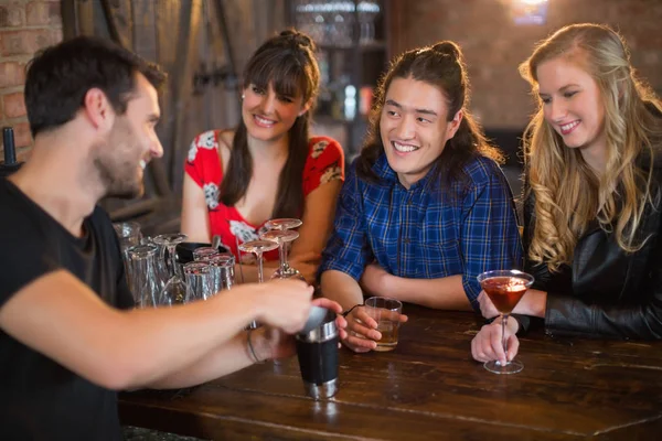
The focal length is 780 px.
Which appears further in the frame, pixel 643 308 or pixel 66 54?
pixel 643 308

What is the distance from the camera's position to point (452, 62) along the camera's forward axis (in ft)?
7.89

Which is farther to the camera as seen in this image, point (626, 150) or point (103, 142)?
point (626, 150)

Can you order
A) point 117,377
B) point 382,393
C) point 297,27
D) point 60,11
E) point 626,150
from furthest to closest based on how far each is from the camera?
point 297,27 > point 60,11 > point 626,150 > point 382,393 > point 117,377

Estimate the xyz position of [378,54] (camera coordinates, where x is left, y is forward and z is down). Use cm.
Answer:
(-39, 632, -134)

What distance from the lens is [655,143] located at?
7.12 ft

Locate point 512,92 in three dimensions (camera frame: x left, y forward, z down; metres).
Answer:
(-1.44, 6.23, -1.02)

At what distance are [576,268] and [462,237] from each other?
35 centimetres

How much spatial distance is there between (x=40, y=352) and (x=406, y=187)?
1.33 metres

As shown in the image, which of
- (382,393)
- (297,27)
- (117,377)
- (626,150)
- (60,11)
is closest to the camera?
(117,377)

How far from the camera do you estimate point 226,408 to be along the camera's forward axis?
1.71m

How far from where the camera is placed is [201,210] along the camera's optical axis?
295 cm

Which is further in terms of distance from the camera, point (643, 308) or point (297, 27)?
point (297, 27)

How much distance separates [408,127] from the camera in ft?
7.70

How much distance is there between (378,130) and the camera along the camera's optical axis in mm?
2566

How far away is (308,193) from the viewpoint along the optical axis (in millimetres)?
2873

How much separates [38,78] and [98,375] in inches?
22.9

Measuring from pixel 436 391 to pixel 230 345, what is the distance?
49 centimetres

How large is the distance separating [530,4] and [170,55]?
304cm

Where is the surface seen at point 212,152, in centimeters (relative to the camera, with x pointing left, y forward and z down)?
(45, 299, -26)

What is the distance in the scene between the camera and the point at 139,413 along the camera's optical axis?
5.82 ft

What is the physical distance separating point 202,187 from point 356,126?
130 inches

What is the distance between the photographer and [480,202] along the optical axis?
2.33 meters
